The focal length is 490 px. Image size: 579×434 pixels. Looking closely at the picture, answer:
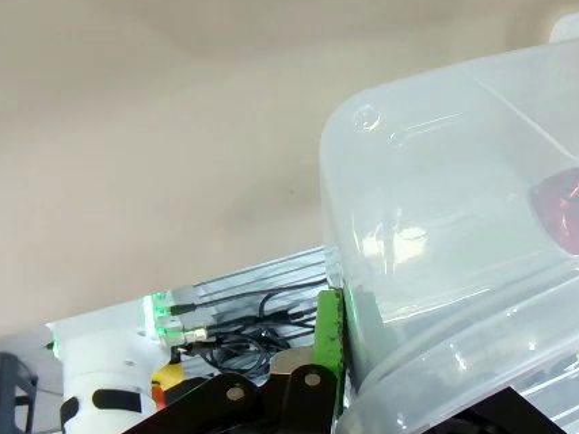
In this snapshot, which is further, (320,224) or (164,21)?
(320,224)

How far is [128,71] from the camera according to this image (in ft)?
0.89

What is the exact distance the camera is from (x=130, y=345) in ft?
1.83

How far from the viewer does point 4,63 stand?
24.6cm

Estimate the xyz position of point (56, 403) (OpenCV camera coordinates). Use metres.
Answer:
(-1.357, 1.075, 2.490)

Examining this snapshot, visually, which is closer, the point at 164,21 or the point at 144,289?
the point at 164,21

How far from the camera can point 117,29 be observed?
251 mm

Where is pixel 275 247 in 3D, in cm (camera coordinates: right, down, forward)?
(-1.2, 2.7, 42.9)

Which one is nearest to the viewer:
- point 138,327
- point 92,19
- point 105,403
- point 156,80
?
point 92,19

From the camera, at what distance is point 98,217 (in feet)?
1.16

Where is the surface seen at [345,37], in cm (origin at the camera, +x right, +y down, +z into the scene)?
(3.3, -11.0, 28.7)

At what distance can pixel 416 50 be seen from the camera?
0.997ft

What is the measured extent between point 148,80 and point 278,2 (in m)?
0.09

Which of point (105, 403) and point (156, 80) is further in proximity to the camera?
point (105, 403)

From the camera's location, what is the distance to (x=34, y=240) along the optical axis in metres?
0.36

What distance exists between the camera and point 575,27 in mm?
299

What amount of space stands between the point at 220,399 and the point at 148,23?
0.22m

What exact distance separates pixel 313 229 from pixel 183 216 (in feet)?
0.37

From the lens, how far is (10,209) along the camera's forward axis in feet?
1.07

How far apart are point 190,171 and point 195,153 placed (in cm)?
1.7

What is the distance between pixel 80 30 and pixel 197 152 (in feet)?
0.39

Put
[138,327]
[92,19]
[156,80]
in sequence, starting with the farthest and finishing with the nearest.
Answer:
[138,327]
[156,80]
[92,19]

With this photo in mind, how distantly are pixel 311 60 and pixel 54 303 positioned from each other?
318 millimetres
